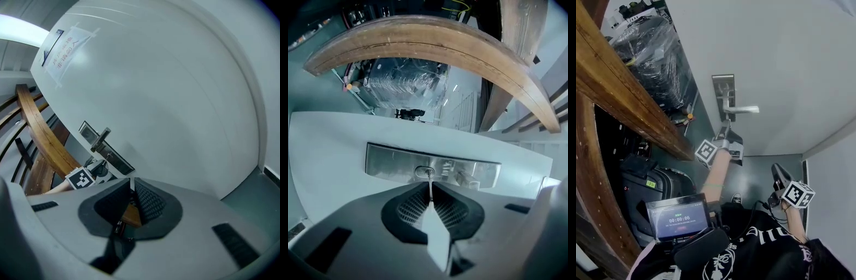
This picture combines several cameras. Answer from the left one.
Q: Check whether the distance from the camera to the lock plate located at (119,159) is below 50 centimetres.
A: yes
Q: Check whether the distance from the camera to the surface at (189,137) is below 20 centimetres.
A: no
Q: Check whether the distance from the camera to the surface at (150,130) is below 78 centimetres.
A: yes
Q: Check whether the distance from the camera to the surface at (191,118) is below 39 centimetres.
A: yes
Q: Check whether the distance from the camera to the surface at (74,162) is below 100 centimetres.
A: yes
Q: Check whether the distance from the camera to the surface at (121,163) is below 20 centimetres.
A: no
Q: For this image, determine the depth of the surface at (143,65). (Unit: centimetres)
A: 24.3 centimetres
